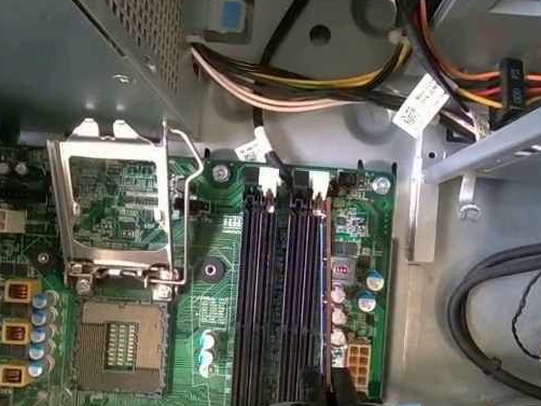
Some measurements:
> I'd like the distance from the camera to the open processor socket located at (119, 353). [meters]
around 0.190m
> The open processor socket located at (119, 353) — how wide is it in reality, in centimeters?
around 4.1cm
